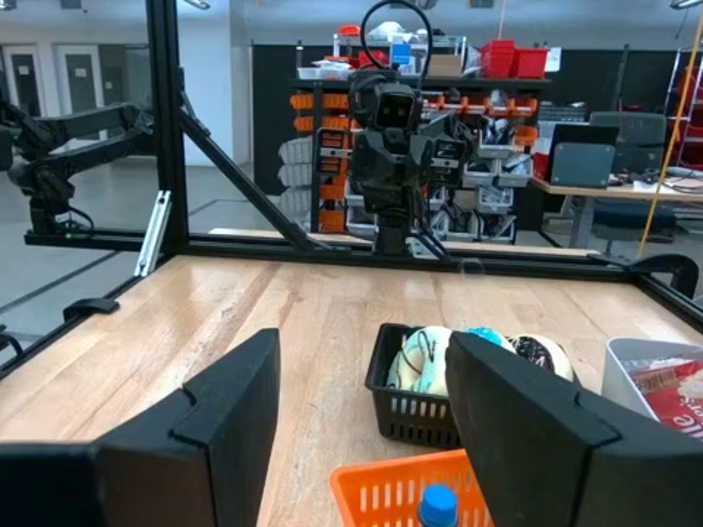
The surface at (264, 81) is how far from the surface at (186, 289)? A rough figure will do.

approx. 151 inches

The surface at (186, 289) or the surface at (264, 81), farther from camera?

the surface at (264, 81)

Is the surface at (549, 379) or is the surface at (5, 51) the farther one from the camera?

the surface at (5, 51)

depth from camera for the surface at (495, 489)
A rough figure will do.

approx. 3 inches

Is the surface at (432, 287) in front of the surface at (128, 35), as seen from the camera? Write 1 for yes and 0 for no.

1

